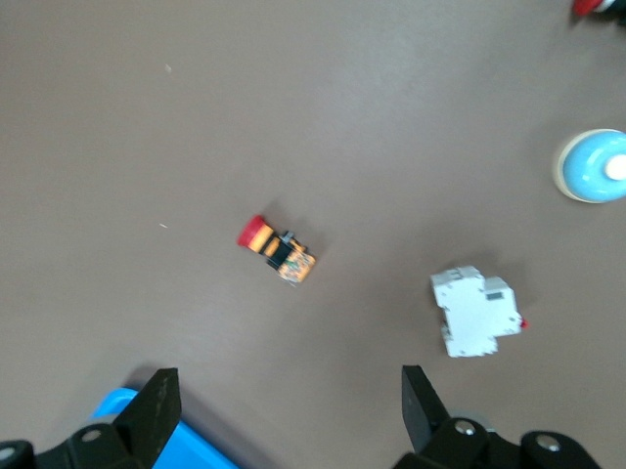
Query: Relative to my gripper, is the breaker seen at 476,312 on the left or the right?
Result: Hmm, right.
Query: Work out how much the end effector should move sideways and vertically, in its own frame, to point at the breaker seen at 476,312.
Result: Go 16.2 cm right and 3.2 cm down.
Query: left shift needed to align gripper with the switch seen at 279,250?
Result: Yes
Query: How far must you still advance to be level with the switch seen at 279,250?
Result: Something like 22.0 cm.
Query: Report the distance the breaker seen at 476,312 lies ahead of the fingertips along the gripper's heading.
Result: 18.0 cm forward.
